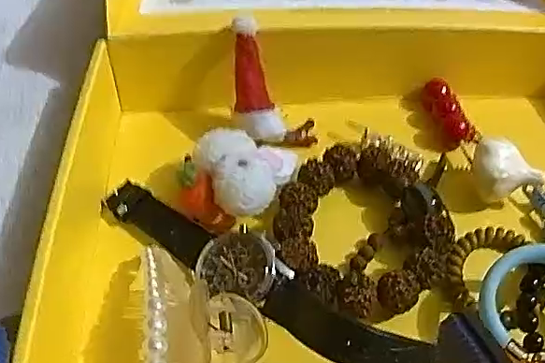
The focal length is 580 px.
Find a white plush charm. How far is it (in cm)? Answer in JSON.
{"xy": [247, 176], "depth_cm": 26.5}
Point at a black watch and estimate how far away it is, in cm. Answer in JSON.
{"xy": [366, 349], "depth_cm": 20.1}
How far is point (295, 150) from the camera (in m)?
0.326
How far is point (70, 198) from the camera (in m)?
0.254
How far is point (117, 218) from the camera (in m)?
0.293
